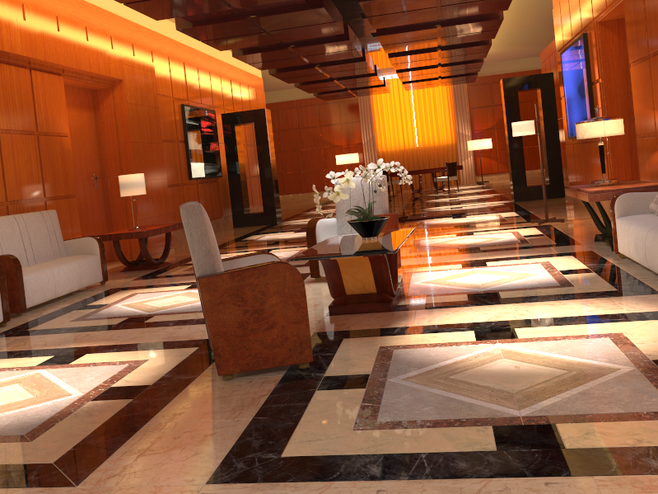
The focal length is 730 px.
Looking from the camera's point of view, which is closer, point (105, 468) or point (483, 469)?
point (483, 469)

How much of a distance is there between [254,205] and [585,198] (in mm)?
12202

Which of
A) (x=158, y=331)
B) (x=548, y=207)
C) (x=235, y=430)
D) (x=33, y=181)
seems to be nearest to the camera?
(x=235, y=430)

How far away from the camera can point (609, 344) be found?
395 centimetres

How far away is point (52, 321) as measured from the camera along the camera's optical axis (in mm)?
6366

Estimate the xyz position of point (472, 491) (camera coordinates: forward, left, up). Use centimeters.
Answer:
(242, -45, -78)

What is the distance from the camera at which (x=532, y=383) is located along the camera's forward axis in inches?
135

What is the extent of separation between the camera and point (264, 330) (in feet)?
12.9

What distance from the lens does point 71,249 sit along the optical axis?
27.5 feet

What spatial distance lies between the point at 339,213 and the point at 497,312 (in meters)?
2.69

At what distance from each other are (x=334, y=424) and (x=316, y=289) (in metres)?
3.49

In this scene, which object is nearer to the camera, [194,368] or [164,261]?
[194,368]

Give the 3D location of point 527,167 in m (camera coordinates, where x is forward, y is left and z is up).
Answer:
(25.93, -6.99, 2.83)

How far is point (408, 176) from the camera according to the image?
575 cm

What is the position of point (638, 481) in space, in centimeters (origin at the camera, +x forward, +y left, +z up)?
(239, -97, -73)

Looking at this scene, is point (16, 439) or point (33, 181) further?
point (33, 181)

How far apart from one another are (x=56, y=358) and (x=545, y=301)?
336cm

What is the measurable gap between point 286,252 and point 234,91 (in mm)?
8549

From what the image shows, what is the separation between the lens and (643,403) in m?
3.05

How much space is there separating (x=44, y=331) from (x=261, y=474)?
3802 mm

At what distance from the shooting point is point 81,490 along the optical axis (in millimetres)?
2709

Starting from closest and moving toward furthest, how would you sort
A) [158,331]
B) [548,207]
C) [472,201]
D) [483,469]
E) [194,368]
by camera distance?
[483,469]
[194,368]
[158,331]
[548,207]
[472,201]

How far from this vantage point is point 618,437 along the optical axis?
274 cm
